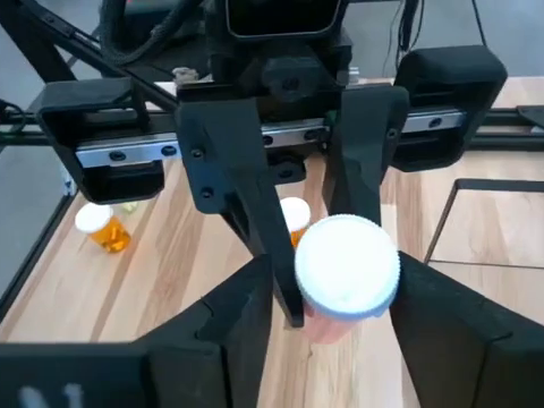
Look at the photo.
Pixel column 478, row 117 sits 6.5 inches from the camera.
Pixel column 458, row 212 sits 18.5 inches from the camera.
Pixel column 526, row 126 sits 20.6 inches from the camera.
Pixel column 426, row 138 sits 7.3 inches from the camera.
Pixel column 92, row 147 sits 5.8 inches from the camera.
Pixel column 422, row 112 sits 6.4 inches from the camera.
